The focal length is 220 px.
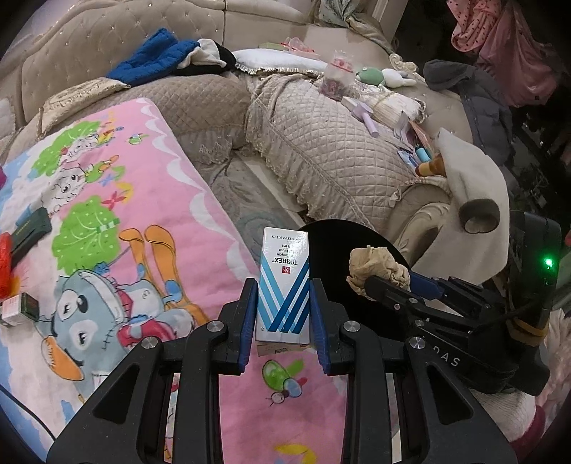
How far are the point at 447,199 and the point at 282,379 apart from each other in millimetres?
568

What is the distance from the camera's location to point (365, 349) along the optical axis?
0.207ft

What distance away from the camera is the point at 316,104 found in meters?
0.804

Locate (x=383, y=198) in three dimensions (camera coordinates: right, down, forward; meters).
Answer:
(0.303, -0.106, 0.609)

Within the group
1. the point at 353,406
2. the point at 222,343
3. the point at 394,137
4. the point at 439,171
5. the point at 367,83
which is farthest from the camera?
the point at 367,83

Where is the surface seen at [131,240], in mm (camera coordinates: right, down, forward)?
(-139, 6, 168)

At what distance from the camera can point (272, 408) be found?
0.379 ft

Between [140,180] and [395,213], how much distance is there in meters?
0.646

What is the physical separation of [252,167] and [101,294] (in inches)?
41.15

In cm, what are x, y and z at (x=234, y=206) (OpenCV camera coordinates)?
(-20.5, -11.5, 91.7)

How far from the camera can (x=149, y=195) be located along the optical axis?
0.658 feet

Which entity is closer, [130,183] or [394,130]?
[130,183]

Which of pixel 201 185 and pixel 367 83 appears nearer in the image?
pixel 201 185

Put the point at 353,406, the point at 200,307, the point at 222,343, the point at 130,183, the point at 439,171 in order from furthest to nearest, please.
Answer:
the point at 439,171
the point at 130,183
the point at 200,307
the point at 222,343
the point at 353,406

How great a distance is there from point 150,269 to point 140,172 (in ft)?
0.435

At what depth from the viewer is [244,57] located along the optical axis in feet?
3.337

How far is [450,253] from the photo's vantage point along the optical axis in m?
0.432

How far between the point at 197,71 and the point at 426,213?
1.171m

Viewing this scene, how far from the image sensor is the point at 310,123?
0.765 meters

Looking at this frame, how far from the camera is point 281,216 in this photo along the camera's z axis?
95.1 cm

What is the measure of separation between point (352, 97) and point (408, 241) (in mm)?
759

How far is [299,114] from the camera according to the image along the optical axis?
80.1 centimetres
